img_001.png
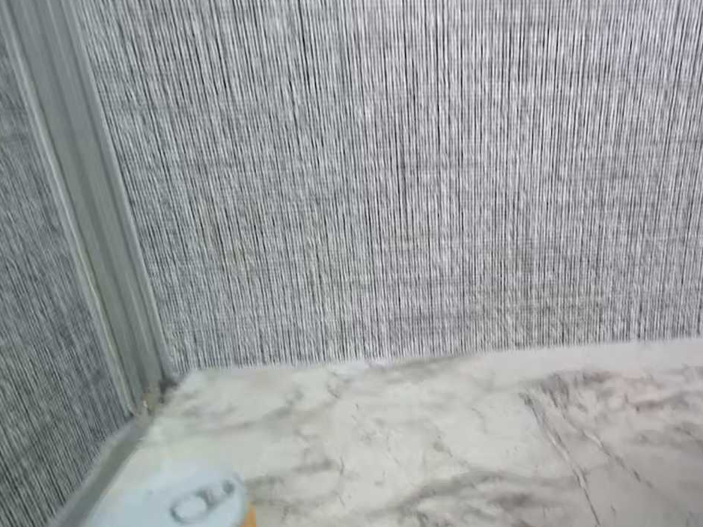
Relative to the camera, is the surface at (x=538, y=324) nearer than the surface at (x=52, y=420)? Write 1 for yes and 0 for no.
0
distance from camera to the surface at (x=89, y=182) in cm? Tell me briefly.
50.1 centimetres.
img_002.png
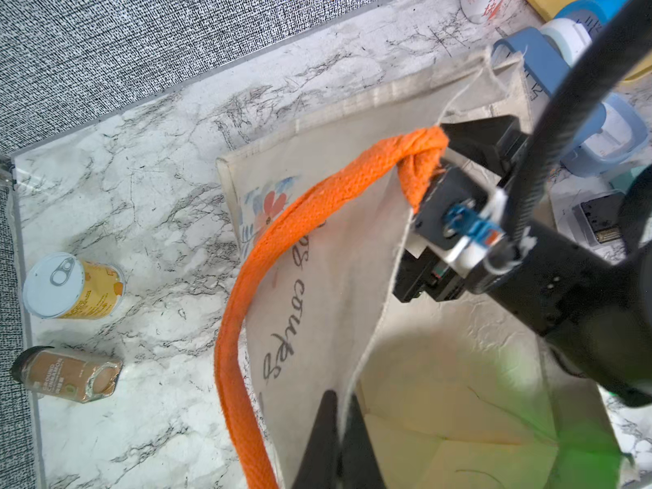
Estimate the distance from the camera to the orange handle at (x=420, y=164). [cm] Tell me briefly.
Roughly 8.9 centimetres.
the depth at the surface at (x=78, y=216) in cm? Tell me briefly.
Depth: 42.6 centimetres.
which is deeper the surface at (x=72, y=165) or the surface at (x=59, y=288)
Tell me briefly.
I think the surface at (x=72, y=165).
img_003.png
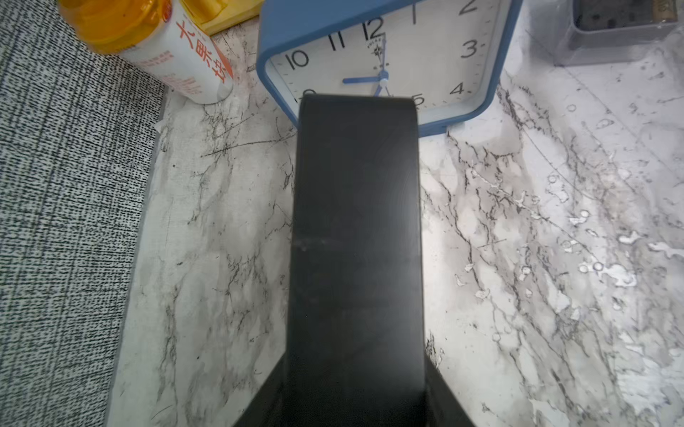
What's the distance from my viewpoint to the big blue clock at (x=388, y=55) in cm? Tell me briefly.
Depth: 13.9 centimetres.
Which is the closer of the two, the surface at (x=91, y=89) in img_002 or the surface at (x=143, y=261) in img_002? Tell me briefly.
That would be the surface at (x=143, y=261) in img_002.
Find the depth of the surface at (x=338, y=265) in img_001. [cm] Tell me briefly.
Depth: 53.3 centimetres.
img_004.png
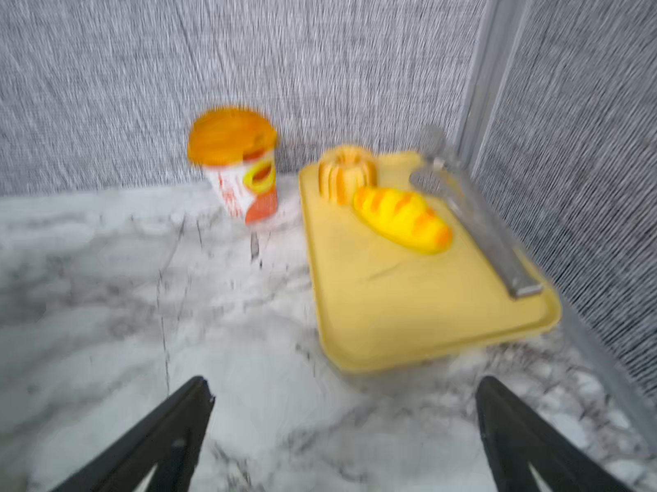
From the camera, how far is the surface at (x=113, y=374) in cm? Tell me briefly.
Looks like 24.2 centimetres.
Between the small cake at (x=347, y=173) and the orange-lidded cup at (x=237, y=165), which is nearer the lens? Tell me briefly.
Closer: the orange-lidded cup
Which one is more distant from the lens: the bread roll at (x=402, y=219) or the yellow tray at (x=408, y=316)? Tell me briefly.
The bread roll.
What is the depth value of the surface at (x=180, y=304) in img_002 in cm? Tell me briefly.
About 37.7 centimetres.
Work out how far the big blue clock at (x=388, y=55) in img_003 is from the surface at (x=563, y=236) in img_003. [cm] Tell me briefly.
Roughly 16.1 centimetres in a straight line.
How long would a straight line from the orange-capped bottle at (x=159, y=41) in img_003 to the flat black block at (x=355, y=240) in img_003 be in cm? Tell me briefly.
It's about 25.8 centimetres.
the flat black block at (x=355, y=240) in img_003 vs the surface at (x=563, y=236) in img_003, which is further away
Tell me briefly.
the surface at (x=563, y=236) in img_003
